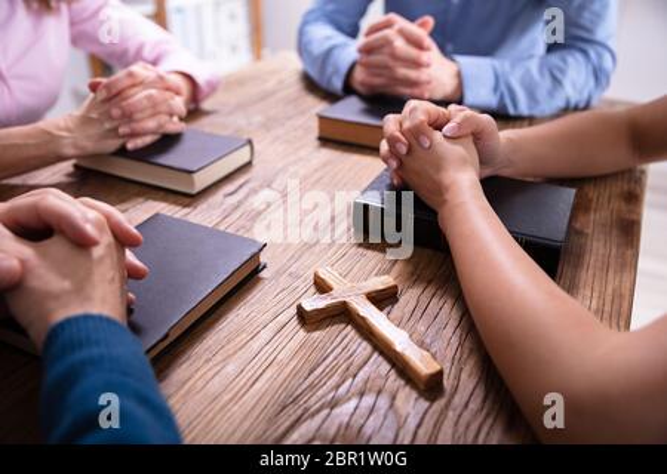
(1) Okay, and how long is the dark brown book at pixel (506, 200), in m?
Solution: Around 0.210 m.
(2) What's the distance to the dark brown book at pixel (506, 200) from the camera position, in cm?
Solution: Around 78.9 cm.
